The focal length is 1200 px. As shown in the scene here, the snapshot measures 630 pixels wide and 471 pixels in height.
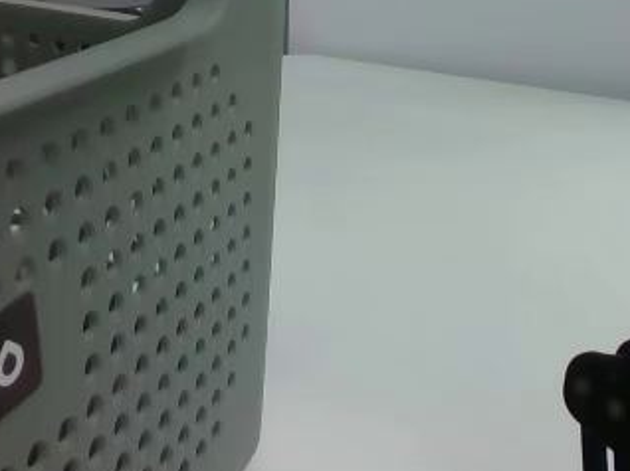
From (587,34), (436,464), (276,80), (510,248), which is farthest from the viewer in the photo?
(587,34)

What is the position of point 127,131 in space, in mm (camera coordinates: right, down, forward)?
(-40, -22, 259)

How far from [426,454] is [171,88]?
0.171 metres

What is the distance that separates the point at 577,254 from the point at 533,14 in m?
0.303

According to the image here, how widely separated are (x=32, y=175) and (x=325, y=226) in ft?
1.122

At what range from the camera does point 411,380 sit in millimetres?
434

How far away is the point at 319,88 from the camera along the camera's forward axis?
0.787m

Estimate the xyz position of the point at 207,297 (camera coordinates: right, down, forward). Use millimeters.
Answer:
(-28, 16, 314)

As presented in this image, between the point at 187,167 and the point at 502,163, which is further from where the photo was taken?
the point at 502,163

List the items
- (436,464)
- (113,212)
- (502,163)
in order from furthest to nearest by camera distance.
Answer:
(502,163), (436,464), (113,212)

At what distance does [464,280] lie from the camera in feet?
1.694

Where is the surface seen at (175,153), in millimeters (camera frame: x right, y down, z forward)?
(-32, -19, 282)

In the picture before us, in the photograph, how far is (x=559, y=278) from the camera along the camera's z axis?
51.8cm

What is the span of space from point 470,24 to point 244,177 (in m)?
0.528

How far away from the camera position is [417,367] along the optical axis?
0.444 metres

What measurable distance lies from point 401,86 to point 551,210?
23.1cm

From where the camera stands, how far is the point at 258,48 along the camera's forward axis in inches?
12.50

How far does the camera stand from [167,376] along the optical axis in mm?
301

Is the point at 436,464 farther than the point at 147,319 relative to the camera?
Yes

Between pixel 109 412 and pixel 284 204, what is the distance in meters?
0.324

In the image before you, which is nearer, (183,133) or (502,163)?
(183,133)

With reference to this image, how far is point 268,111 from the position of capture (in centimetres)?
33.1

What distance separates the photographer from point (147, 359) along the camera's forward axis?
289mm
